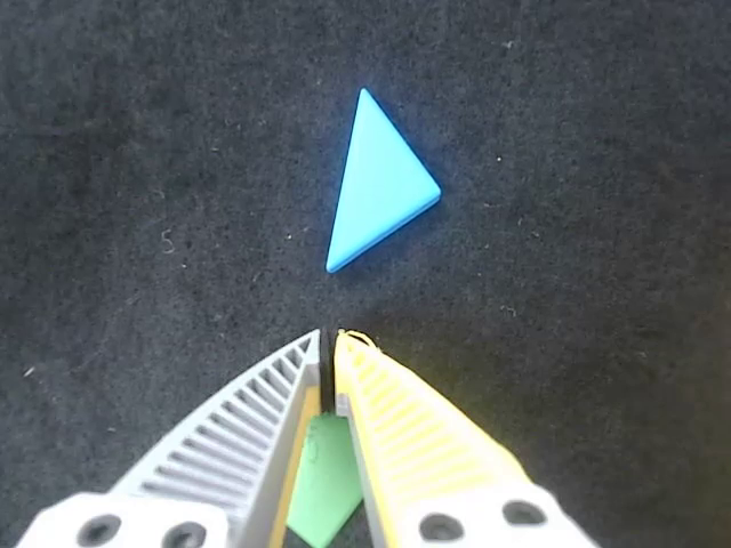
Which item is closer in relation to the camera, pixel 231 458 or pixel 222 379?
pixel 231 458

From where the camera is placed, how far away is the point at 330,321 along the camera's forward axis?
133 millimetres

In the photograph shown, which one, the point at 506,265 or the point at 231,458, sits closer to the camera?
the point at 231,458

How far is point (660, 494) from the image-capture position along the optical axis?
0.12 metres

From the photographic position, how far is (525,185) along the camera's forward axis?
0.13 meters

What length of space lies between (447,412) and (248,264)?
0.07 meters

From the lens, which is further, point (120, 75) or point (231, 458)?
point (120, 75)

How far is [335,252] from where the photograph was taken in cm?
12.6

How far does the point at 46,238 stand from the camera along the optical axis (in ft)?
0.47

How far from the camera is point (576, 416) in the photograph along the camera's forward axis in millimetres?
127

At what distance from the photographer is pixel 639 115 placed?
130 mm

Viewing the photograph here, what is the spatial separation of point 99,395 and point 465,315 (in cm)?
9.7

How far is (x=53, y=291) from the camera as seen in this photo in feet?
0.46

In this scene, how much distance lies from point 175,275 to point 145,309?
12 mm

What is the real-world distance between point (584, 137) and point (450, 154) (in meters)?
0.03

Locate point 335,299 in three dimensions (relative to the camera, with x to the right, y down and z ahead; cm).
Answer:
(-0.5, 0.8, 13.4)

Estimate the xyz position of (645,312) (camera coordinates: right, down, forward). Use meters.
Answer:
(0.071, 0.011, 0.127)
